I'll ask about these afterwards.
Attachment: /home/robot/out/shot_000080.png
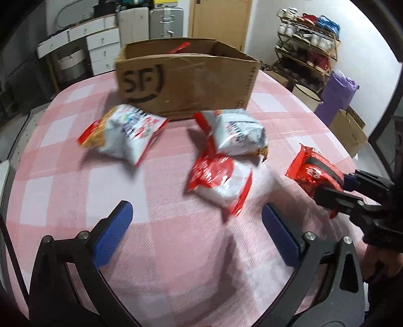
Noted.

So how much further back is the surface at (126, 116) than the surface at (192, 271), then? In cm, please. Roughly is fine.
roughly 6 centimeters
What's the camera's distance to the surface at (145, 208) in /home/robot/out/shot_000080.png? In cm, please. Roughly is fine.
roughly 18 centimeters
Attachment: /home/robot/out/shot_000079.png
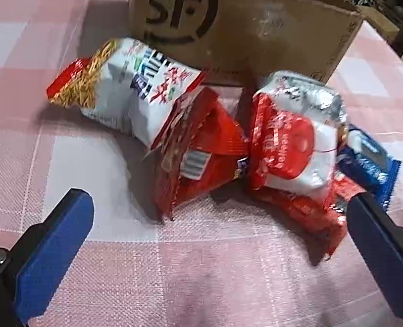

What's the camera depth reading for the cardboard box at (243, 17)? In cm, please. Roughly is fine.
roughly 25 centimeters
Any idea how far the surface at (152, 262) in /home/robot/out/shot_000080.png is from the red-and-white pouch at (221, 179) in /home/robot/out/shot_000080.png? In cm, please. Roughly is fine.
roughly 12 centimeters
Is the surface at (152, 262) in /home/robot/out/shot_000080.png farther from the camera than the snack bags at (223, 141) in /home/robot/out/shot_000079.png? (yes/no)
no
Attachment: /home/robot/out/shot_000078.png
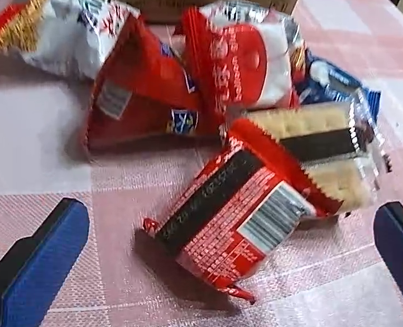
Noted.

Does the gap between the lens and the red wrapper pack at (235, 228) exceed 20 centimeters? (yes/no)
no
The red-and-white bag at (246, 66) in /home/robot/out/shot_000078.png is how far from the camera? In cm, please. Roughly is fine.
roughly 22 centimeters
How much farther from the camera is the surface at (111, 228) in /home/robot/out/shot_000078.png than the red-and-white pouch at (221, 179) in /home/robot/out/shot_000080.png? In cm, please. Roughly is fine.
3 centimeters
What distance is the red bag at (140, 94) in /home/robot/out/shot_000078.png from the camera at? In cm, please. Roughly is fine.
roughly 20 centimeters
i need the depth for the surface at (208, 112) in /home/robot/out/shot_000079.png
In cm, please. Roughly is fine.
roughly 17 centimeters
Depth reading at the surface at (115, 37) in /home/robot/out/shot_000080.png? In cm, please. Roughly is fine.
roughly 122 centimeters
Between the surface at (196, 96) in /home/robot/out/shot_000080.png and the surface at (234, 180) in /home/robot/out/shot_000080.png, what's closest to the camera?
the surface at (234, 180) in /home/robot/out/shot_000080.png
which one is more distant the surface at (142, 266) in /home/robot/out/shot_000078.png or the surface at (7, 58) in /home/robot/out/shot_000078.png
the surface at (7, 58) in /home/robot/out/shot_000078.png
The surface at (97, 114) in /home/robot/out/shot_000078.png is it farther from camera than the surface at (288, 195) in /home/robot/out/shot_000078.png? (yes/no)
yes
